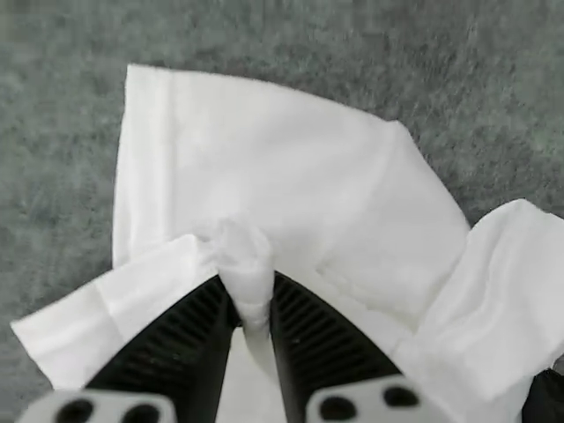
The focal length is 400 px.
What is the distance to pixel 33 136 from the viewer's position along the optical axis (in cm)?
15.4

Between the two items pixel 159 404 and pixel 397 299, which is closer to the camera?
pixel 159 404

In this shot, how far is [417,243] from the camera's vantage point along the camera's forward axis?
167 mm

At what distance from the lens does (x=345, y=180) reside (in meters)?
0.159

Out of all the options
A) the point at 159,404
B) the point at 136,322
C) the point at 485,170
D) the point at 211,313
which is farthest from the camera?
the point at 485,170

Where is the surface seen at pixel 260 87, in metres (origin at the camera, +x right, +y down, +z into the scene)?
(-0.005, -0.048, 0.160)

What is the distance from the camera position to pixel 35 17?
14.4 centimetres

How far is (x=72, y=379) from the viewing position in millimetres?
155

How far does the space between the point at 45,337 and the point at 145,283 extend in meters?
0.051

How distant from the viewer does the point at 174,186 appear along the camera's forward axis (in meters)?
0.164

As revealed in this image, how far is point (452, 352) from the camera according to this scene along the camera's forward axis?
165mm

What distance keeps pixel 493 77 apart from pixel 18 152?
19.9cm

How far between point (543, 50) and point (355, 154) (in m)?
0.101

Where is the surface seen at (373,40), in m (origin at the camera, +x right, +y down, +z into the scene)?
(0.041, -0.069, 0.164)

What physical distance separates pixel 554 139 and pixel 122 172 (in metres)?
0.196

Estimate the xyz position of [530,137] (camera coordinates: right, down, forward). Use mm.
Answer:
(119, -33, 186)

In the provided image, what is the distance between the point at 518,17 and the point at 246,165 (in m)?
0.133

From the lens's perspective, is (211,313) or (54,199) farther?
(54,199)

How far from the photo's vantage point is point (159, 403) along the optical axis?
75mm

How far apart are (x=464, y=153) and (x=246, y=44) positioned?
109mm

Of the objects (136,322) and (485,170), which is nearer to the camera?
(136,322)

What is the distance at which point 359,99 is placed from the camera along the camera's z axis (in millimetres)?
170

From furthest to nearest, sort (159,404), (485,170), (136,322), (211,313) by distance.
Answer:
(485,170)
(136,322)
(211,313)
(159,404)
